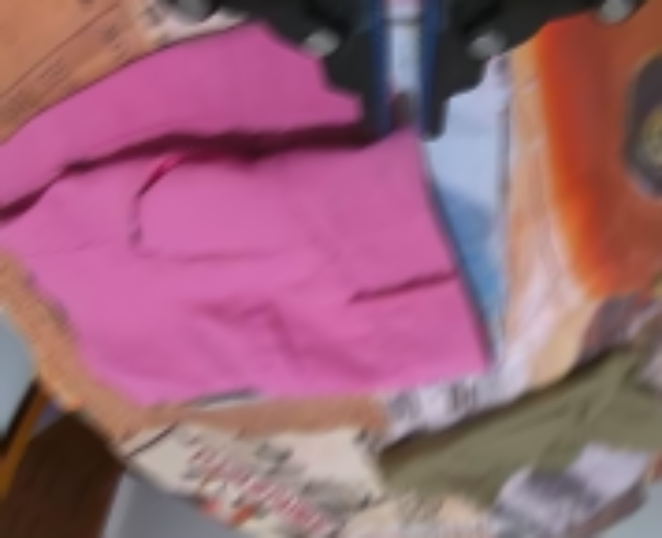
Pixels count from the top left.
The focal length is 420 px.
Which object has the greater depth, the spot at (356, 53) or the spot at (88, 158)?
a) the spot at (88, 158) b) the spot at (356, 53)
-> a
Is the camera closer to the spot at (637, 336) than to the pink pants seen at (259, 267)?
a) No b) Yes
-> a
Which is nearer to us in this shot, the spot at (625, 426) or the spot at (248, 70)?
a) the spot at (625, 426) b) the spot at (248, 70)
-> b
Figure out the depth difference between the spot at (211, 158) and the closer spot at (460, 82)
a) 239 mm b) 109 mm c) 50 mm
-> c
